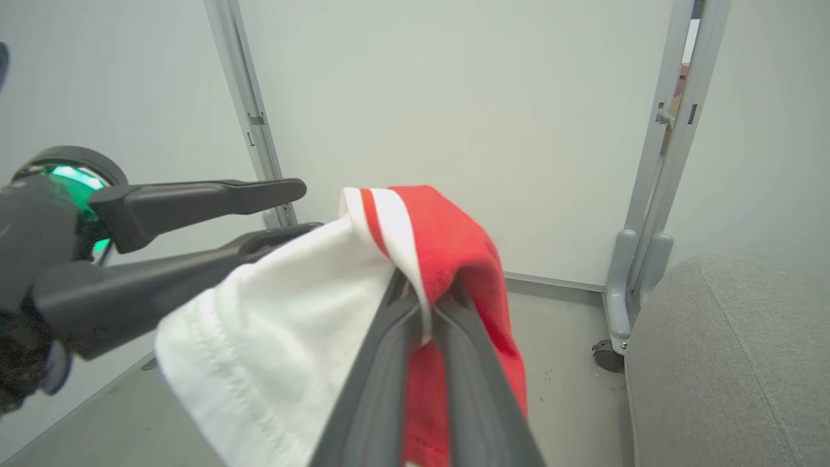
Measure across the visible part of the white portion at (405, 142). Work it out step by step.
True size ≈ 92.0 cm
Edge pixels: (275, 142), (642, 142)
Size in the image = 642 − 275 = 367 px
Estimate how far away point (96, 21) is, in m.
0.520
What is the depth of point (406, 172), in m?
0.828
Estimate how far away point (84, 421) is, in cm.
63.4
